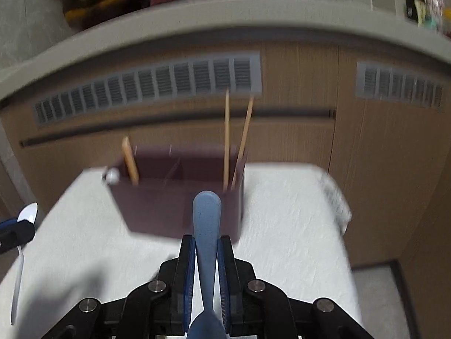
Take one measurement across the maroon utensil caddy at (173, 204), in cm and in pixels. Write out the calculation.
Physical size ≈ 12.8 cm
Edges: (172, 238), (177, 147)
Size in pixels = √((177 - 172)² + (238 - 147)²) = 91 px
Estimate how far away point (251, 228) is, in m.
0.32
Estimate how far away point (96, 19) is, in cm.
48.3
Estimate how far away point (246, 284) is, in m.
0.08
